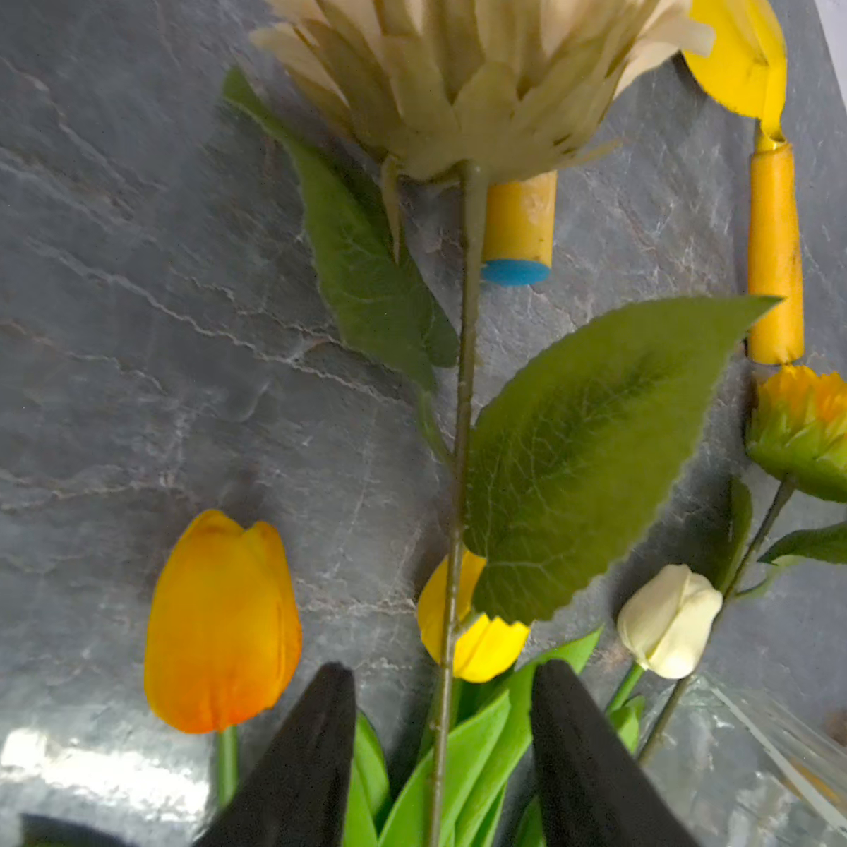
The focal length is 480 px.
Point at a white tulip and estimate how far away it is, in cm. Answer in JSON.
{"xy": [667, 620], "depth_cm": 20.1}
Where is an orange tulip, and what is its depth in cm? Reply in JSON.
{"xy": [221, 624], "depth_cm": 10.4}
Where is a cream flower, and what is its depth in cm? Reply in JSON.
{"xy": [471, 88], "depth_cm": 8.8}
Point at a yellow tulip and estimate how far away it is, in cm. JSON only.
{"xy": [484, 645], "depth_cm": 14.1}
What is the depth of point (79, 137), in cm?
10.7
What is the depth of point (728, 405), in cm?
26.2
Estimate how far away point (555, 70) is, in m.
0.087
